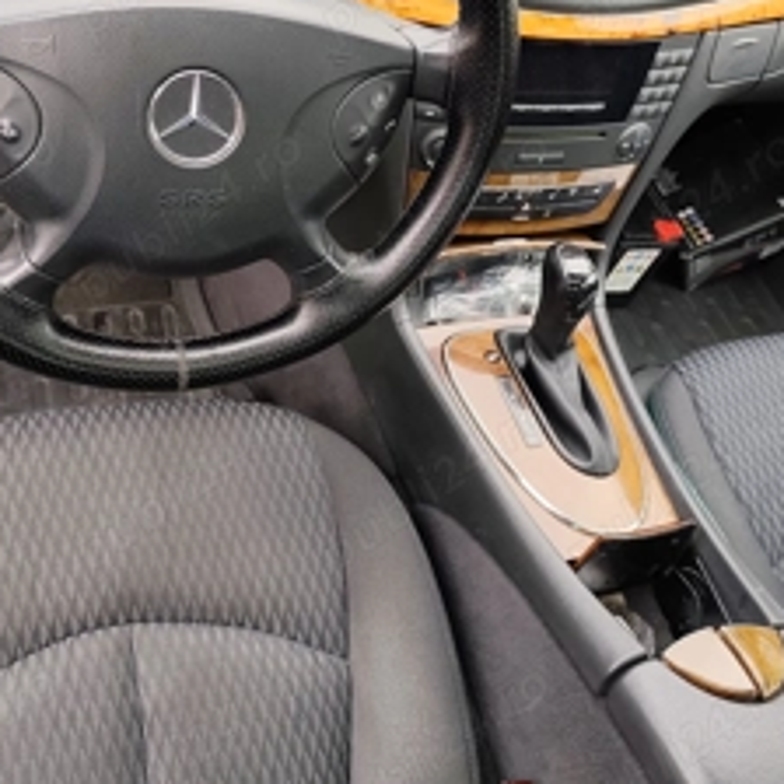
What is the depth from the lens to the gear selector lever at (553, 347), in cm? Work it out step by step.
Edge pixels: (556, 246), (581, 472)
Actual size across the view: about 20.0 cm
Apparent size = sqrt((581 - 556)^2 + (472 - 246)^2) = 227 px
Focal length: about 930 px
Depth = focal length * actual size / apparent size = 930 * 20.0 / 227 = 81.9 cm
